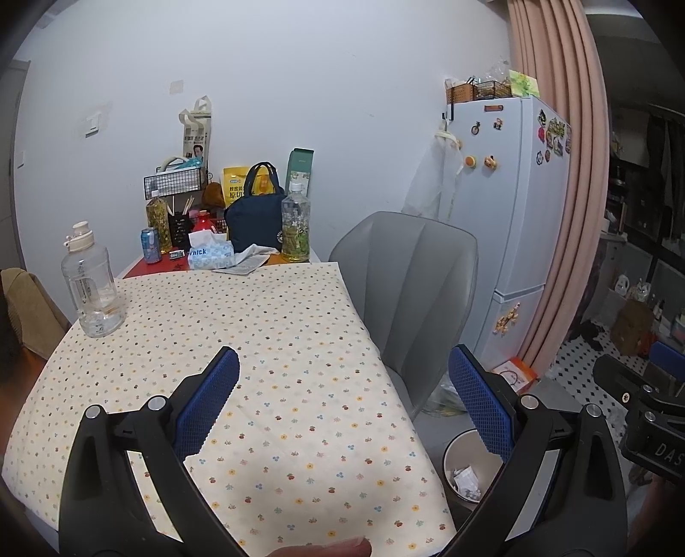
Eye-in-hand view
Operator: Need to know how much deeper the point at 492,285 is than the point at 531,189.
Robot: The point at 492,285 sits 236 mm further back.
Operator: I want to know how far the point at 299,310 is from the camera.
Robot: It's 543 mm away.
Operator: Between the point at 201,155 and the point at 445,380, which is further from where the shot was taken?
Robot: The point at 445,380 is the more distant one.
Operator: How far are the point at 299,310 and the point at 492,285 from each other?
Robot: Best guess: 907 mm.
